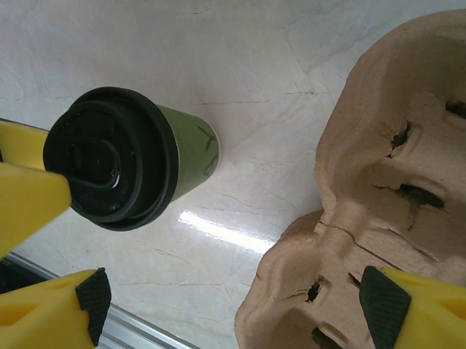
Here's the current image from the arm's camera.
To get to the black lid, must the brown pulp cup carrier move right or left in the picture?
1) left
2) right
1) left
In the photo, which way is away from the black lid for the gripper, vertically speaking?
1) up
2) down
2) down
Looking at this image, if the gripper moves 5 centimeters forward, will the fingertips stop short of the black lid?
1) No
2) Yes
2) Yes
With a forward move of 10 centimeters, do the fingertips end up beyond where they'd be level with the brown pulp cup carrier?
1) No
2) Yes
2) Yes
